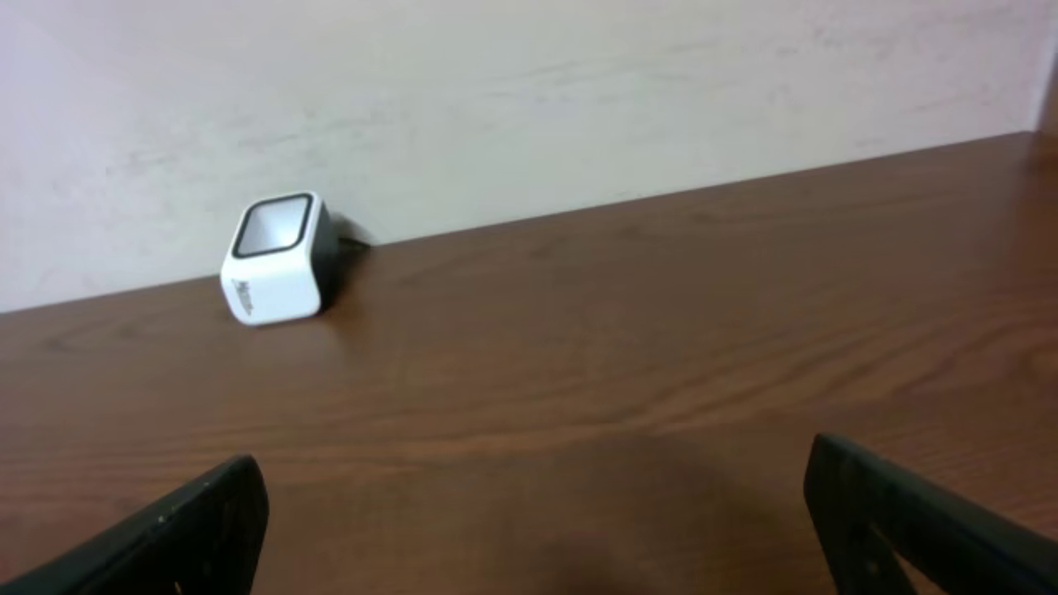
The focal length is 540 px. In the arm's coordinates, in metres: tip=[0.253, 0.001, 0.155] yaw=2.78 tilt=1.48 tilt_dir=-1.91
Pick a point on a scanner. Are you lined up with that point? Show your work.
Scanner: pixel (278, 261)
Going straight down, the gripper lands: below the picture
Offset right in the picture ≈ -0.244 m
Offset up in the picture ≈ 0.362 m
Picture right, in the arm's axes = (cos(yaw), sin(yaw)) = (cos(2.78), sin(2.78)) = (-0.935, 0.354)
Picture up, in the arm's axes = (-sin(yaw), cos(yaw)) = (-0.354, -0.935)
Move = offset right × picture right + offset up × picture up = -0.244 × (-0.935, 0.354) + 0.362 × (-0.354, -0.935) = (0.100, -0.425) m
New position = tip + move = (0.253, 0.001) + (0.100, -0.425) = (0.353, -0.424) m
Length of the move = √(0.100² + (-0.425)²) = 0.437 m
Lined up (within 0.02 m)? 0.437 ≥ 0.02, so no
